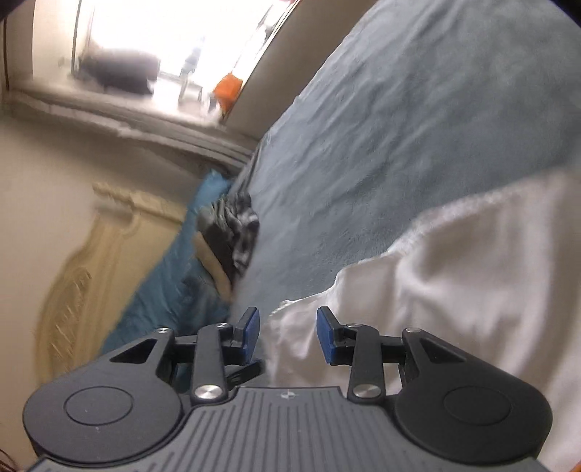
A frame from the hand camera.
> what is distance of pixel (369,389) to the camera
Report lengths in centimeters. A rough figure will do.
I'd say 6 centimeters.
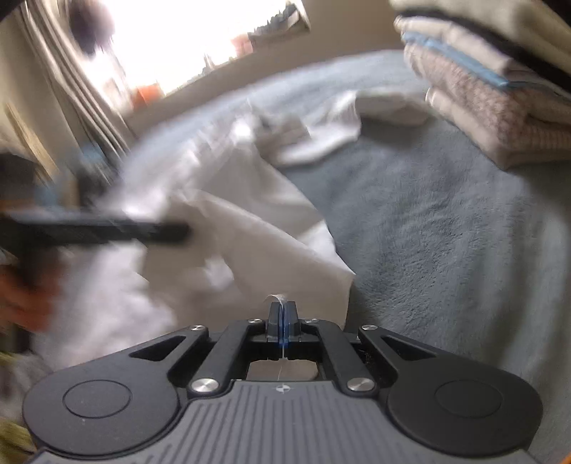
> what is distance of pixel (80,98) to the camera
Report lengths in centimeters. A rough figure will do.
I'd say 114 centimeters.
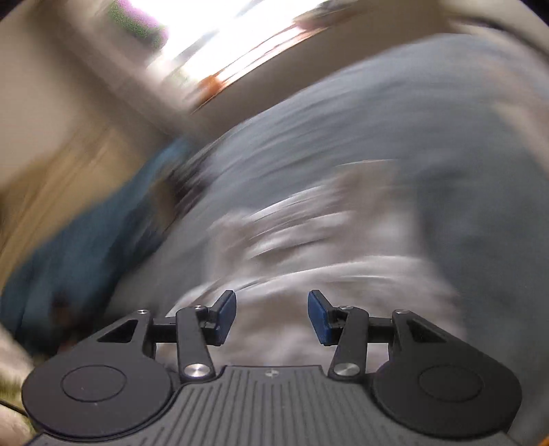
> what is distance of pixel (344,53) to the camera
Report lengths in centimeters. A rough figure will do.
I'd say 117 centimeters.
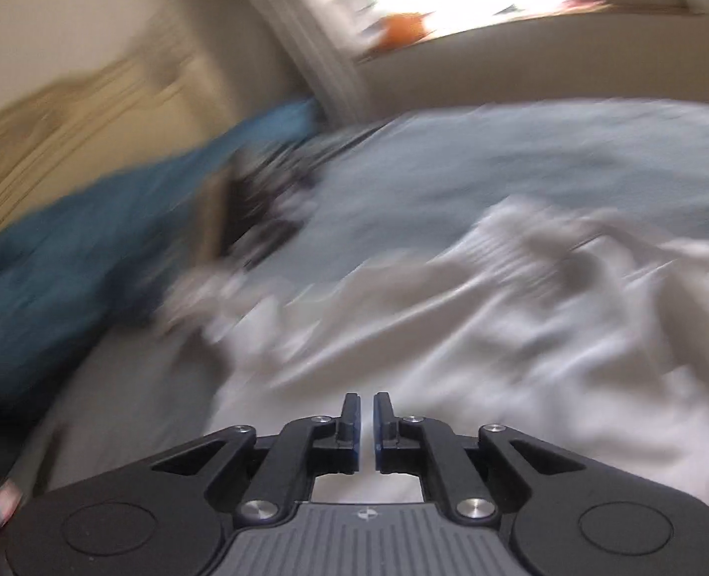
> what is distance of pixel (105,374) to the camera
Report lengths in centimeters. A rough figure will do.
I'd say 54 centimeters.
